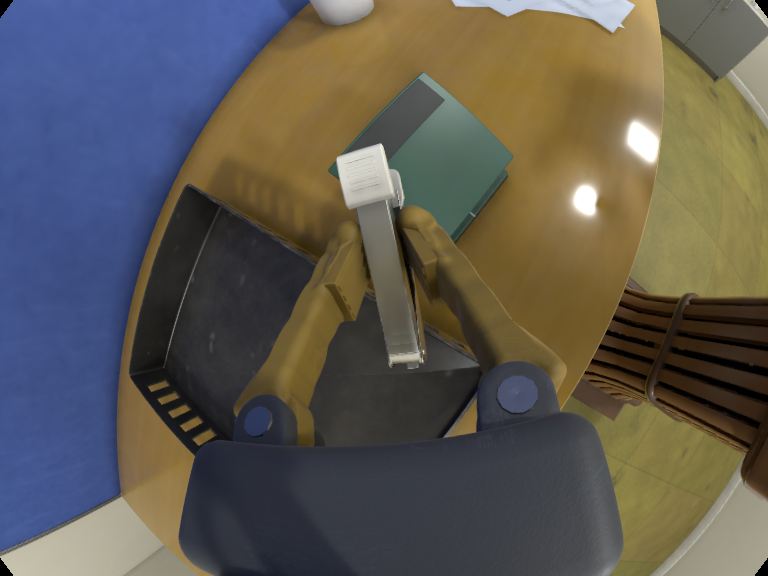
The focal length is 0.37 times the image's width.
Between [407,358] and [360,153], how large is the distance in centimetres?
9.3

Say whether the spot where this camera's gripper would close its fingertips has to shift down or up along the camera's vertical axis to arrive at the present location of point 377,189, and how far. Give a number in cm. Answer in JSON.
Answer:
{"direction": "up", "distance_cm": 1.8}

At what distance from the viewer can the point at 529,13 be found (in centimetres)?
22.3

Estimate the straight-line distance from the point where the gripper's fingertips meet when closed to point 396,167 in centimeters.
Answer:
7.9

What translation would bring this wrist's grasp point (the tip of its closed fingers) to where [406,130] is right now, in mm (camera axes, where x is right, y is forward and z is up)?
(15, 43, 87)

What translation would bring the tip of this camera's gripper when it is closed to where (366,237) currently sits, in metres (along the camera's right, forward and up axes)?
(-0.008, -0.014, -0.002)

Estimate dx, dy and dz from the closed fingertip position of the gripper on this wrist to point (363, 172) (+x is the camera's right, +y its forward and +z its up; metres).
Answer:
(-0.009, -0.023, 0.025)

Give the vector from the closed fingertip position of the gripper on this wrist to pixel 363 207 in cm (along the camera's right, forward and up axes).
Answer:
(-1.0, -1.6, 1.1)

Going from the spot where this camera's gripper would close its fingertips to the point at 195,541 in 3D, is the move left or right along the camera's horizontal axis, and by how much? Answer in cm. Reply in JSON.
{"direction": "left", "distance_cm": 3.8}

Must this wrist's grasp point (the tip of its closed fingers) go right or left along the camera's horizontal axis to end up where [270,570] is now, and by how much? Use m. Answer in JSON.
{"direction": "left", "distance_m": 0.019}

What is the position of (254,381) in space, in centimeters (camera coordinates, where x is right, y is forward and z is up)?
(-4.0, 7.8, -2.9)

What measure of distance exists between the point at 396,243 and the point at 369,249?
0.012 m

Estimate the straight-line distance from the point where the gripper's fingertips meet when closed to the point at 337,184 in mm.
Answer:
158

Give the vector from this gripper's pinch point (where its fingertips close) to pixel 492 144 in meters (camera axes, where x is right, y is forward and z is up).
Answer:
(0.083, 0.054, 0.087)

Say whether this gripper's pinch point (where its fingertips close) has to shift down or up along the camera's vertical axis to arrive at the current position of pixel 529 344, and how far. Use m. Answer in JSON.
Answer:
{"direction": "down", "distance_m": 0.037}

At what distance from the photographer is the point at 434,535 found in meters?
0.029

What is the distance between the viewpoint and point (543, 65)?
22.3 centimetres

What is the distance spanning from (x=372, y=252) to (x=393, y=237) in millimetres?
11

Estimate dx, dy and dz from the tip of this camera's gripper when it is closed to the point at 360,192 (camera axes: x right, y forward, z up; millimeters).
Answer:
(-11, -20, 17)

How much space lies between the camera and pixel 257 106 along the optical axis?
28.8cm
